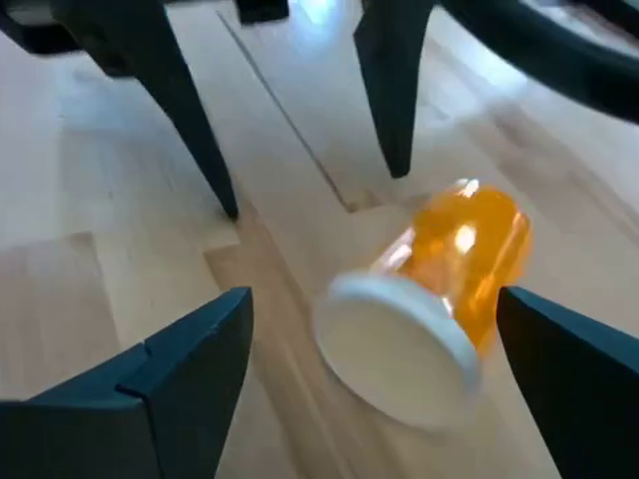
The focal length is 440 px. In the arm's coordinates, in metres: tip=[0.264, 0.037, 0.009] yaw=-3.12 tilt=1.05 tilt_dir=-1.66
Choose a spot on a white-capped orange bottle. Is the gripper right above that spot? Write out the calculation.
White-capped orange bottle: at (405, 312)
Where the gripper would land: (388, 314)
Gap right in the picture: about 0.001 m
Gap up in the picture: about -0.006 m
Picture right, in the arm's axes = (cos(yaw), sin(yaw)) = (cos(-3.12), sin(-3.12)) = (-1.000, -0.022)
Picture up, in the arm's axes = (-sin(yaw), cos(yaw)) = (0.022, -1.000)
Move = gap right * picture right + gap up * picture up = 0.001 * (-1.000, -0.022) + (-0.006) * (0.022, -1.000) = (-0.001, 0.006) m
Target = tip + move = (0.264, 0.037) + (-0.001, 0.006) = (0.263, 0.043) m
Distance to move = sqrt((-0.001)^2 + 0.006^2) = 0.006 m
Lined up (within 0.02 m)? 0.006 < 0.02, so yes
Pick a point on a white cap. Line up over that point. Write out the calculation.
White cap: at (396, 346)
Where the gripper would land: (388, 314)
Gap right in the picture: about 0.002 m
Gap up in the picture: about -0.008 m
Picture right, in the arm's axes = (cos(yaw), sin(yaw)) = (cos(-3.12), sin(-3.12)) = (-1.000, -0.022)
Picture up, in the arm's axes = (-sin(yaw), cos(yaw)) = (0.022, -1.000)
Move = gap right * picture right + gap up * picture up = 0.002 * (-1.000, -0.022) + (-0.008) * (0.022, -1.000) = (-0.002, 0.008) m
Target = tip + move = (0.264, 0.037) + (-0.002, 0.008) = (0.262, 0.045) m
Distance to move = sqrt((-0.002)^2 + 0.008^2) = 0.008 m
Lined up to begin with (within 0.02 m)? 0.008 < 0.02, so yes
